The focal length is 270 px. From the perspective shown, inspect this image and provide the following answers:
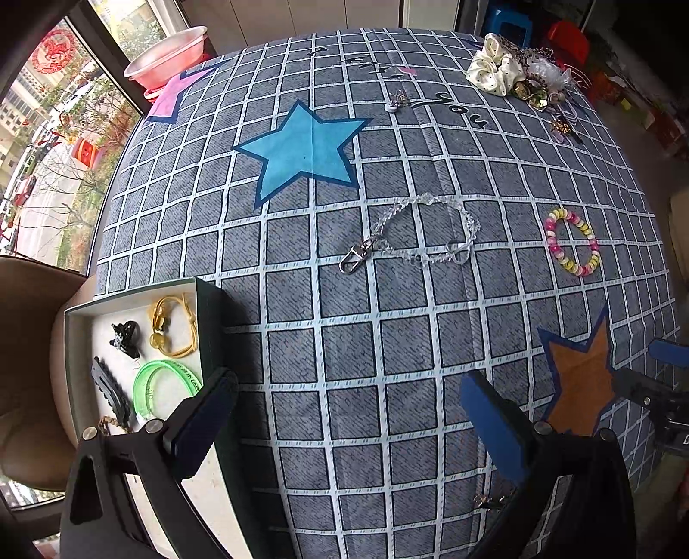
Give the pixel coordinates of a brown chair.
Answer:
(26, 365)

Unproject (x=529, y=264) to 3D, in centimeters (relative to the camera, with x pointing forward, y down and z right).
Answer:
(18.0, -2.4, 14.8)

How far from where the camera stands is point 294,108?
227 millimetres

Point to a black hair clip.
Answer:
(109, 391)

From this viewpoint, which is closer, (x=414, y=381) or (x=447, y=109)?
(x=414, y=381)

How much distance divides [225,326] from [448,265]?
0.172 metres

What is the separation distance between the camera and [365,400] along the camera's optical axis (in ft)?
0.555

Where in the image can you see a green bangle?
(161, 388)

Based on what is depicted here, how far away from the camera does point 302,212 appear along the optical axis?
19.9 cm

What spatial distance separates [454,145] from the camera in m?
0.204

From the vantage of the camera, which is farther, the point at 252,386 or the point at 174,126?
the point at 174,126

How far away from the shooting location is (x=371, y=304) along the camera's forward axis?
0.592 feet

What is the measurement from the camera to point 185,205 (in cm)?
20.9

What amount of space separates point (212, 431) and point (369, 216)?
172 millimetres

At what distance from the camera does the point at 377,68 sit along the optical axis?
0.234 meters

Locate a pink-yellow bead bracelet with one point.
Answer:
(570, 247)

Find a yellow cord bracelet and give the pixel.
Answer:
[172, 327]

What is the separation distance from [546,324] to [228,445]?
0.837 feet

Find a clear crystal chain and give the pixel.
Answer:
(420, 234)

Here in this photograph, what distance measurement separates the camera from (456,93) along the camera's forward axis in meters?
0.221

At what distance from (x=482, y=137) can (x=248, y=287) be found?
25.8 cm

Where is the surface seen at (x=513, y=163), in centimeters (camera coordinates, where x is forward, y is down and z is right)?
(19.7, -12.6, 16.0)

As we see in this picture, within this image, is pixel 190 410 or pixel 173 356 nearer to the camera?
pixel 190 410
